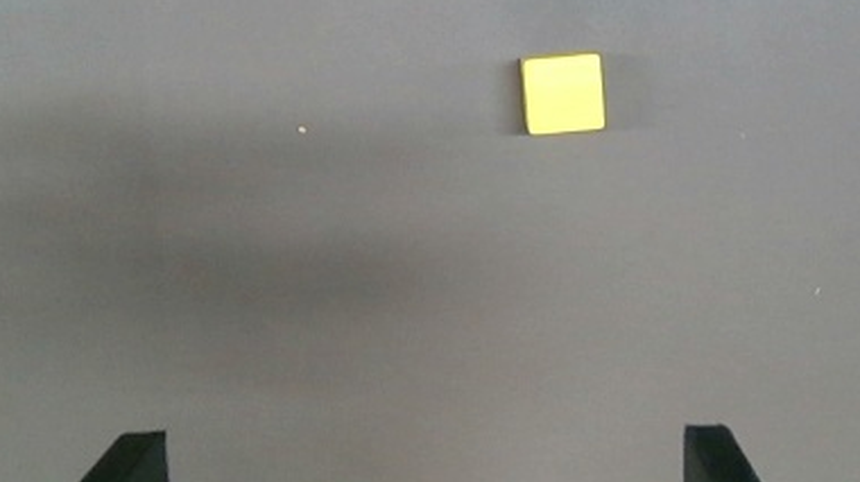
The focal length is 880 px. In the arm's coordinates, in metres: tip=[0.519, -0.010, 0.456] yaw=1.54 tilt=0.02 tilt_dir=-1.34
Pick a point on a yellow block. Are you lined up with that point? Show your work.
Yellow block: at (562, 82)
Going straight down, the gripper lands at: (478, 130)
Gap right in the image ≈ 0.056 m
Gap up in the image ≈ 0.037 m
Image right, in the arm's axes = (cos(yaw), sin(yaw)) = (cos(1.54), sin(1.54)) = (0.031, 1.000)
Image up, in the arm's axes = (-sin(yaw), cos(yaw)) = (-1.000, 0.031)
Move = gap right × image right + gap up × image up = 0.056 × (0.031, 1.000) + 0.037 × (-1.000, 0.031) = (-0.035, 0.057) m
Target = tip + move = (0.519, -0.010) + (-0.035, 0.057) = (0.484, 0.047) m
Distance to move = √((-0.035)² + 0.057²) = 0.067 m
Lined up (within 0.02 m)? 0.067 ≥ 0.02, so no
